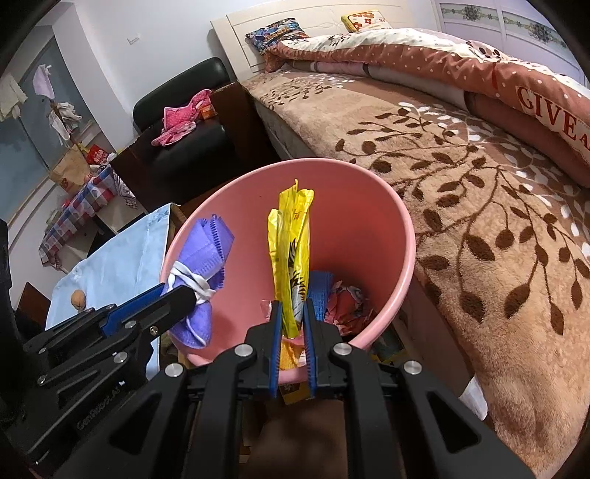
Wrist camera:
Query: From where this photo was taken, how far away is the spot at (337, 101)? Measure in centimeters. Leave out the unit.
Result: 38.5
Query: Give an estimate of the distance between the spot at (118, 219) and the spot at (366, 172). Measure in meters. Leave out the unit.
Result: 1.756
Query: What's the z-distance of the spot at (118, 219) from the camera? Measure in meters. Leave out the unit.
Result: 1.295
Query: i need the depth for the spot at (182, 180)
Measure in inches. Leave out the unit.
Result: 46.7
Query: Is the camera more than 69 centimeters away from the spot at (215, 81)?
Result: yes
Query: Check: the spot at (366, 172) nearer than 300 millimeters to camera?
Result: yes
